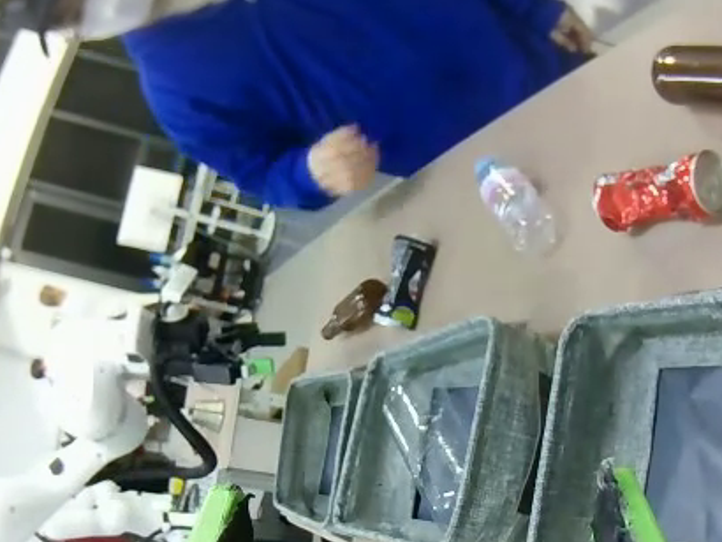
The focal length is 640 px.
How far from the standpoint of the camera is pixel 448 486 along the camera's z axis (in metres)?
0.698

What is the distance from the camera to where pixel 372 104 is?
0.967 metres

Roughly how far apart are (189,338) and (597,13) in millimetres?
1711

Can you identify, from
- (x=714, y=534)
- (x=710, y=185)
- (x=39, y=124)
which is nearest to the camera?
(x=714, y=534)

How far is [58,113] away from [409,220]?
5.333 meters

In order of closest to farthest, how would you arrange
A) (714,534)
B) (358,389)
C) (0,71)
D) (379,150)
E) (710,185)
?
(714,534) → (710,185) → (358,389) → (379,150) → (0,71)

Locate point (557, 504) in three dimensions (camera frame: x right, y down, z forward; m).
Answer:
(0.150, 0.178, 0.454)

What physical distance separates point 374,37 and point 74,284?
5.107 m

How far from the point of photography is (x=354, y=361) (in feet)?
3.467

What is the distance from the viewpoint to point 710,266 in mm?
459

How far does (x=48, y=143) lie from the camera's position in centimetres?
528.6

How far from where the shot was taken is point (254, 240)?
523.0 centimetres

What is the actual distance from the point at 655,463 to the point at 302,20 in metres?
0.740

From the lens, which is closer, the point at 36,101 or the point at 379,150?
the point at 379,150

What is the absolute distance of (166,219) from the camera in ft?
16.002

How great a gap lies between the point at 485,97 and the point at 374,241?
30.8 cm

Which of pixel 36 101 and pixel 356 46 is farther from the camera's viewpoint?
pixel 36 101

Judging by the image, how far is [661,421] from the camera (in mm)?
454

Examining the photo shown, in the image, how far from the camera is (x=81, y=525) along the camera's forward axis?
2.423 m

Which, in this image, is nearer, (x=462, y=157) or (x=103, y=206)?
(x=462, y=157)

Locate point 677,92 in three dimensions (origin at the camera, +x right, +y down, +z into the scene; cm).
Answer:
(26.4, -15.8, 48.8)

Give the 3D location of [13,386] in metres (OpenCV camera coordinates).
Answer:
(-3.073, 0.930, 5.032)

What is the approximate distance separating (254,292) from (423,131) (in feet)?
14.212
